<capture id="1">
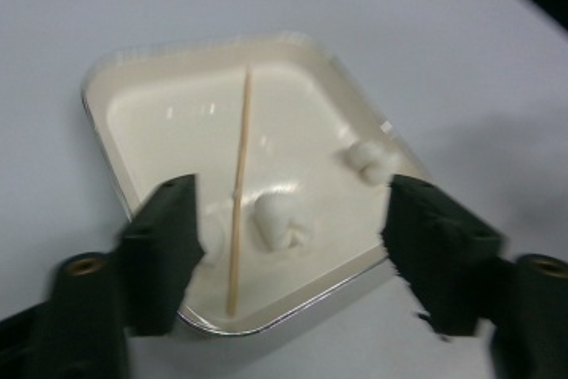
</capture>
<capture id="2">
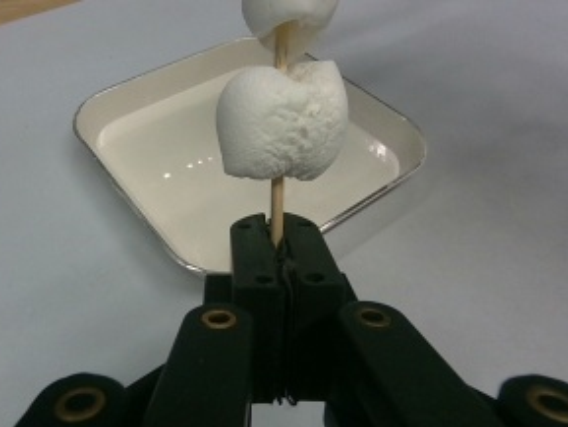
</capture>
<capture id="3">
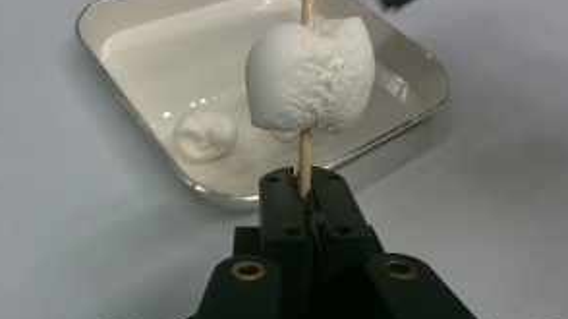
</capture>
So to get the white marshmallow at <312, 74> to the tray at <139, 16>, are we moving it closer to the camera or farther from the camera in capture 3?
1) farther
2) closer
1) farther
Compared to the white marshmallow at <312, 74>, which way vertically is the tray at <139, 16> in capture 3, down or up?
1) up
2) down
1) up
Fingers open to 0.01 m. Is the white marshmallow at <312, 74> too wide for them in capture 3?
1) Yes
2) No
1) Yes
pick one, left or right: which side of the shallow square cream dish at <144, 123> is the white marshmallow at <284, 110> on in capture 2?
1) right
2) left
1) right
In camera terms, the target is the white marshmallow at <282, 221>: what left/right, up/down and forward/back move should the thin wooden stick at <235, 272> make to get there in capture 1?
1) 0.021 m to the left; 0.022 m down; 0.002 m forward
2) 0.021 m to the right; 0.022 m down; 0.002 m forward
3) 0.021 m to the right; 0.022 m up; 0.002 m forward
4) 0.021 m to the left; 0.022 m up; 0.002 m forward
3) 0.021 m to the right; 0.022 m up; 0.002 m forward
